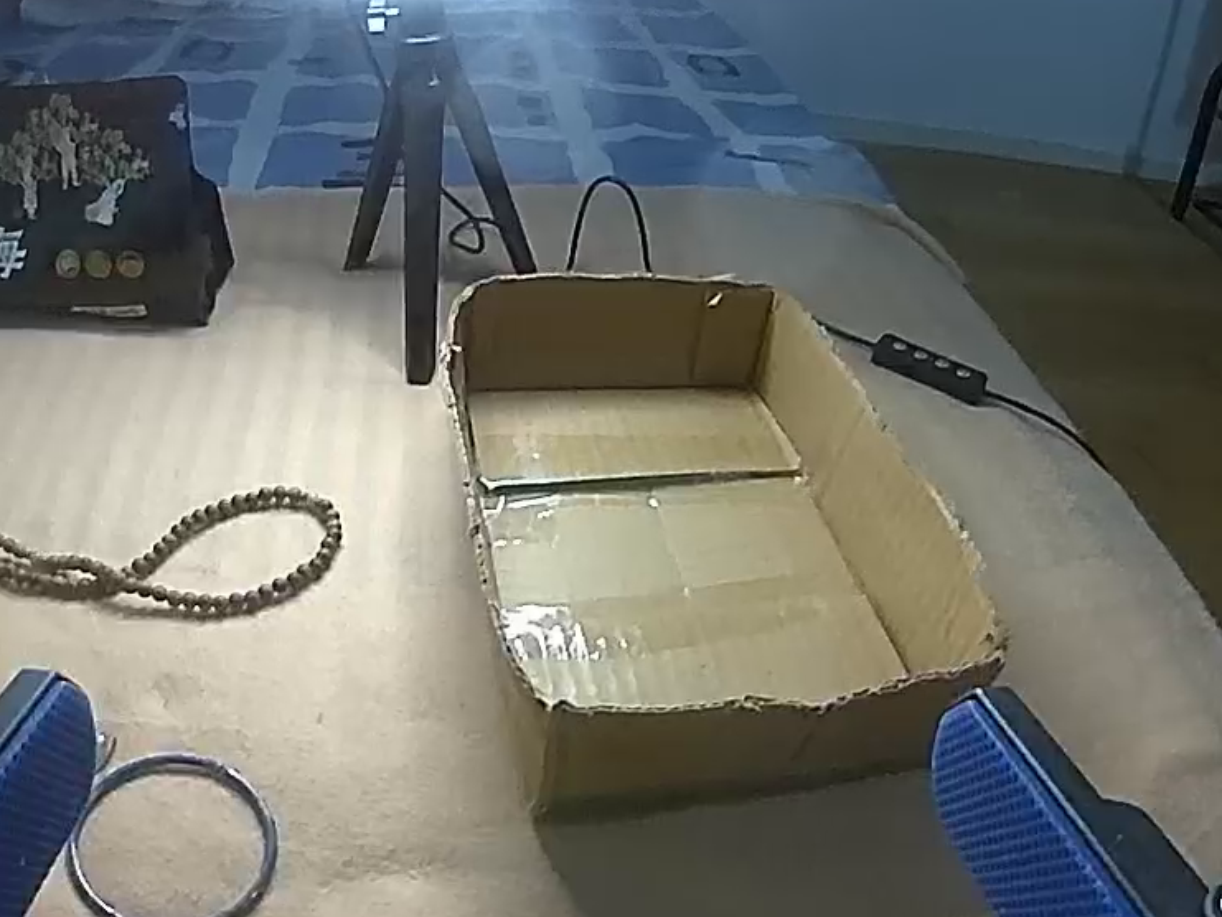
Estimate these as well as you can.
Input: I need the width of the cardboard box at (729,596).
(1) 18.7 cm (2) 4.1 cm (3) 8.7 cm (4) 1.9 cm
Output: 1
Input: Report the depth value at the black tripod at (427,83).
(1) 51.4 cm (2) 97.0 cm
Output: 1
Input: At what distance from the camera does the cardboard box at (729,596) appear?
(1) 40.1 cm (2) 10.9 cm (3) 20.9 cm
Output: 1
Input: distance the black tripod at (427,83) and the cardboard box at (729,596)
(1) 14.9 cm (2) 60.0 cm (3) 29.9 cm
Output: 3
